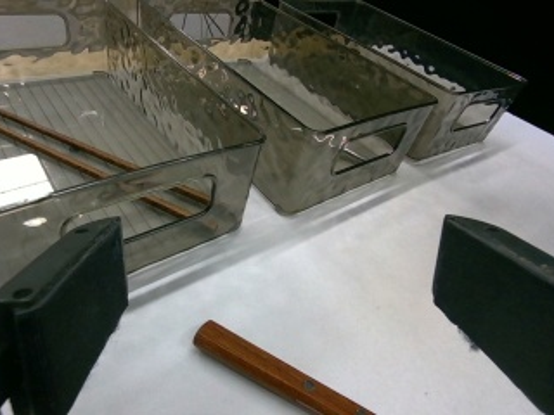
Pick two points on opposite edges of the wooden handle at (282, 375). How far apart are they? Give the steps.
Actual size ~ 1.3 cm
Edge pixels: (274, 390), (288, 366)
Apparent size = sqrt((288 - 274)**2 + (390 - 366)**2) = 28 px
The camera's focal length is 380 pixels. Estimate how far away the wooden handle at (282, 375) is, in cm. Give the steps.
Depth = focal length * actual size / apparent size = 380 * 1.3 / 28 = 17.6 cm
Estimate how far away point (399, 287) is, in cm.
25.6
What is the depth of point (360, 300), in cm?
24.2
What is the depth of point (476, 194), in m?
0.362
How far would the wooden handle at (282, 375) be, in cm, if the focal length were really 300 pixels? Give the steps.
Depth = focal length * actual size / apparent size = 300 * 1.3 / 28 = 13.9 cm
